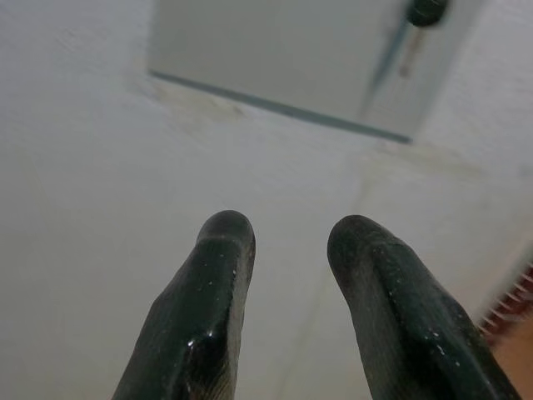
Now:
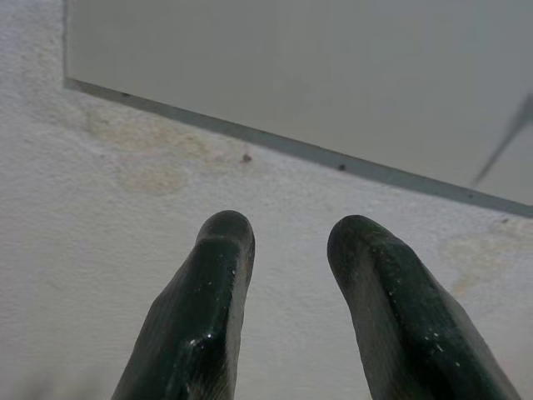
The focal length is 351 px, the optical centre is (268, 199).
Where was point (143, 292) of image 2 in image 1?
[145, 204]
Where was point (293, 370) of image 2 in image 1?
hidden
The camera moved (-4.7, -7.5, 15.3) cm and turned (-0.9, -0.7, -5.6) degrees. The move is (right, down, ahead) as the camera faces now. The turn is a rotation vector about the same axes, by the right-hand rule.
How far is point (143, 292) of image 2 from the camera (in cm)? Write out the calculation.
In image 1: (145, 204)
Lens distortion: small
Without the rotation = (145, 204) rotated by (0.9, 0.7, 5.6) degrees = (150, 187)
Disparity in y = 187 - 292 = -105 px
Pixels from centre = 187 - 199 = -12 px
Depth = (focal length * move down - pixels from centre * move ahead) / disparity = (351 * (-7.5) - (-12) * 15.3) / (-105) = (-2632.5 - (-183.6)) / (-105) = -2448.9 / (-105) = 23.3 cm
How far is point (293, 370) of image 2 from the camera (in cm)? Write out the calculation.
In image 1: hidden, so can't triangulate
Estimated depth: about 28.6 cm
